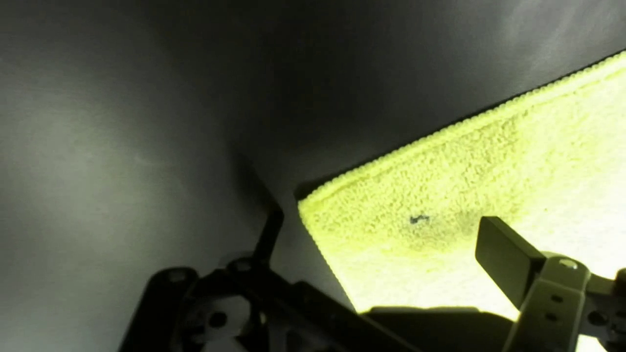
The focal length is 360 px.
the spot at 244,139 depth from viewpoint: 14 cm.
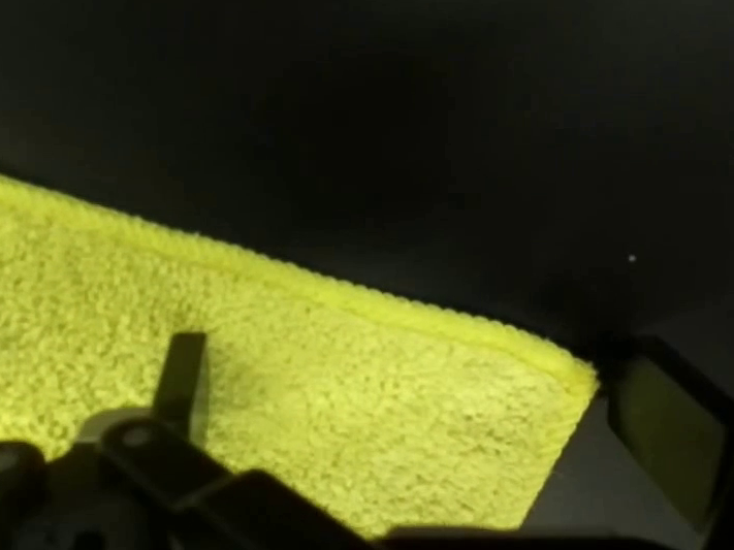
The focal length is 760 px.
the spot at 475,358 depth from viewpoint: 16 cm.
